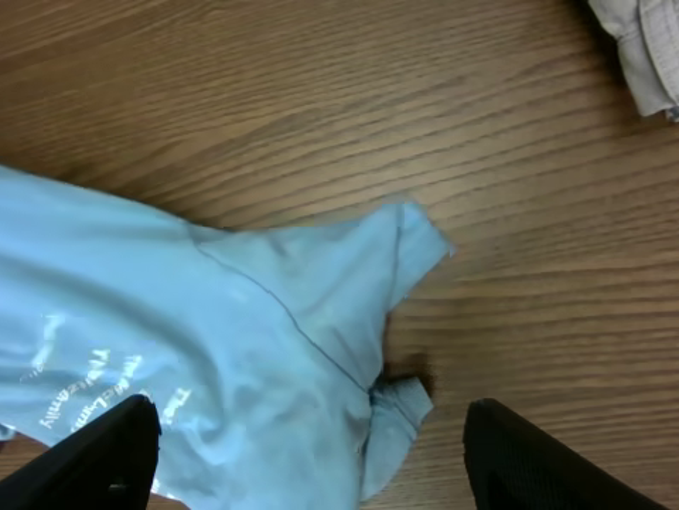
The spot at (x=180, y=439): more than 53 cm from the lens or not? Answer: no
